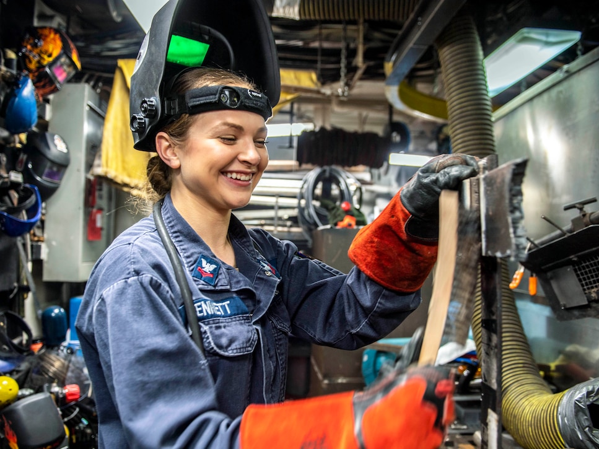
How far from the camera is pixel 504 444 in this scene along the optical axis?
80.4 inches

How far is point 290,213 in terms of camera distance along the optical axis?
6.21 metres

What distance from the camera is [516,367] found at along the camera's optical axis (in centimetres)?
206

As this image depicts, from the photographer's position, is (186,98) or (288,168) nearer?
(186,98)

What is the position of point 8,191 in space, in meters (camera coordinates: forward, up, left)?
(3.17, 0.25, 2.19)

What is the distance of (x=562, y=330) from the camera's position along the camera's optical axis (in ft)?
8.27

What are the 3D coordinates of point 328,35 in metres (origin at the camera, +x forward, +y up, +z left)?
(4.33, 1.98, -0.31)

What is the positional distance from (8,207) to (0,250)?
0.62 meters

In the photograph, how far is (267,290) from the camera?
1.23 m

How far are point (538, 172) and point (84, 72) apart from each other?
4625mm

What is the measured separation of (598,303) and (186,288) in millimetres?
1716

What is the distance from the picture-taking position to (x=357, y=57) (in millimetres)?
4025

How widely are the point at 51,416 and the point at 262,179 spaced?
482cm

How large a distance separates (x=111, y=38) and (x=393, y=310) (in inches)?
169

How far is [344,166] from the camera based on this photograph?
552 cm

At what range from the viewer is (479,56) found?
7.95 ft

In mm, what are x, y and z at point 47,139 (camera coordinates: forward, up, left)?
(3745, 764, 2253)

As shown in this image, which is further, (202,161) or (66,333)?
(66,333)

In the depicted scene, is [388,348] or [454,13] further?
[388,348]

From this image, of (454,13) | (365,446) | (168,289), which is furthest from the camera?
(454,13)

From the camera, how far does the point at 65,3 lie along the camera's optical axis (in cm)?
403

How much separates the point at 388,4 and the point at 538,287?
2.12 meters

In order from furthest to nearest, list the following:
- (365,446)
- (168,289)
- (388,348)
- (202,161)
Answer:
(388,348)
(202,161)
(168,289)
(365,446)
